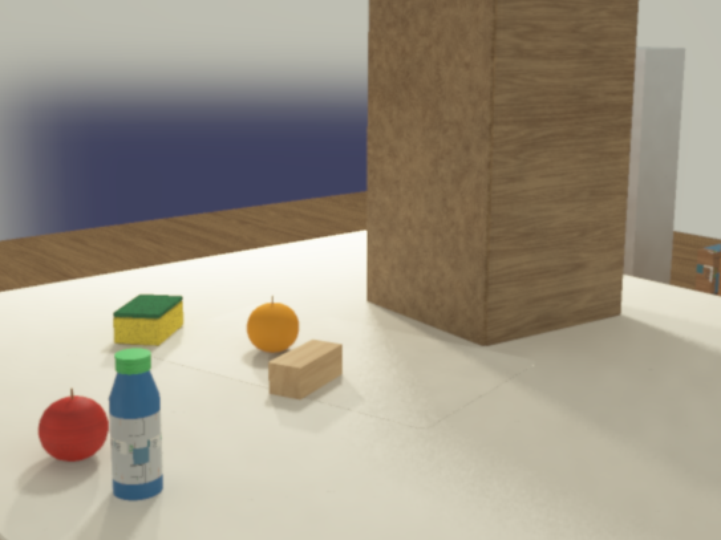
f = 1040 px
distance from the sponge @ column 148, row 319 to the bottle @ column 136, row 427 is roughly 1.4 feet
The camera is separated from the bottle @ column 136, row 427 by 2.9 feet.
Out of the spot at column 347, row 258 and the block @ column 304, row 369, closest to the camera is the block @ column 304, row 369.
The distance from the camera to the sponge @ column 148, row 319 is 4.3 feet.
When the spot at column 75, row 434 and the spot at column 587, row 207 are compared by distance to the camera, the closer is the spot at column 75, row 434.
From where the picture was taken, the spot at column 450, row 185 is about 4.3 feet away.
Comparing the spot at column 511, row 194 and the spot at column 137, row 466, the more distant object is the spot at column 511, row 194.
